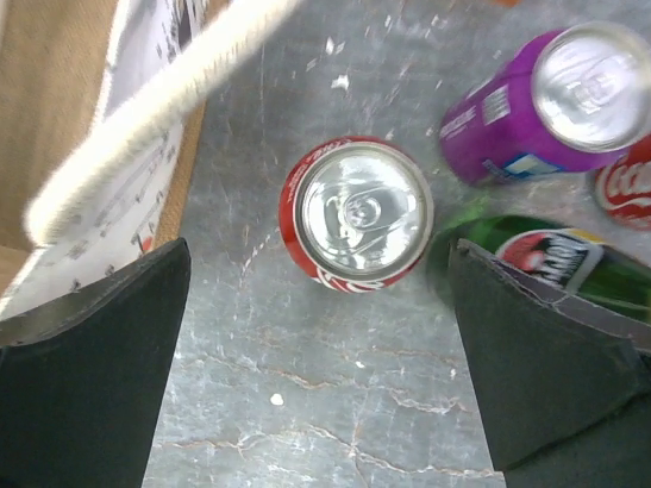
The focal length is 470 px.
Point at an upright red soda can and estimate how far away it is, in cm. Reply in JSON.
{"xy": [356, 212], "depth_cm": 17.7}
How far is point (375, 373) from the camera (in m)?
0.288
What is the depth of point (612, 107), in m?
0.189
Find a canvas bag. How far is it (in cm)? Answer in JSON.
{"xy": [56, 107], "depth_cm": 28.1}
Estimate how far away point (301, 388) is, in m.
0.284
